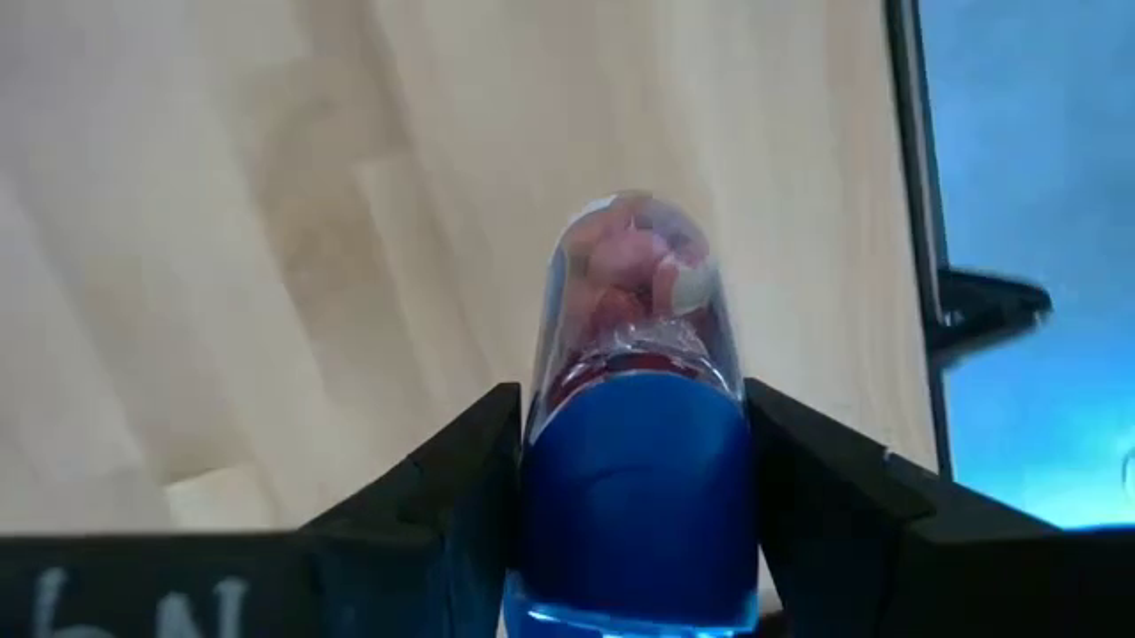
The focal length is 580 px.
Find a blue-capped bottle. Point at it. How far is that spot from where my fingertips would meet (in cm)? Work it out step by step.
Where the fingertips would meet: at (621, 416), depth ≈ 10.9 cm
Blue-capped bottle: at (635, 555), depth ≈ 7.7 cm
Ahead = object depth - fingertip depth = 7.7 - 10.9 = -3.2 cm
Right of the fingertips ≈ -0.1 cm
Down from the fingertips ≈ 1.3 cm
Distance = √(ahead² + right² + down²) = √((-3.2)² + (-0.1)² + 1.3²) = 3.5 cm
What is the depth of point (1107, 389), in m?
1.283
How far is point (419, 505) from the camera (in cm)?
6.2
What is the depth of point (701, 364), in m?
0.090
